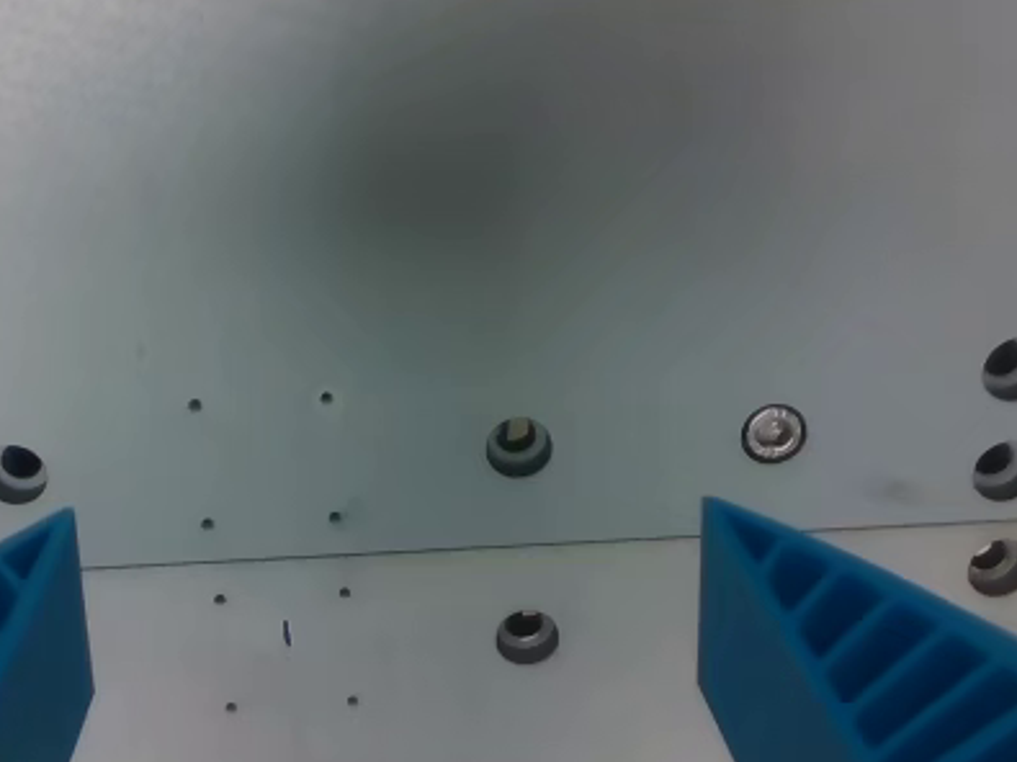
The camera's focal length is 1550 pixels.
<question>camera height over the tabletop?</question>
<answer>0.396 meters.</answer>
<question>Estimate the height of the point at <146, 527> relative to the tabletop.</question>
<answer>0.000 meters.</answer>
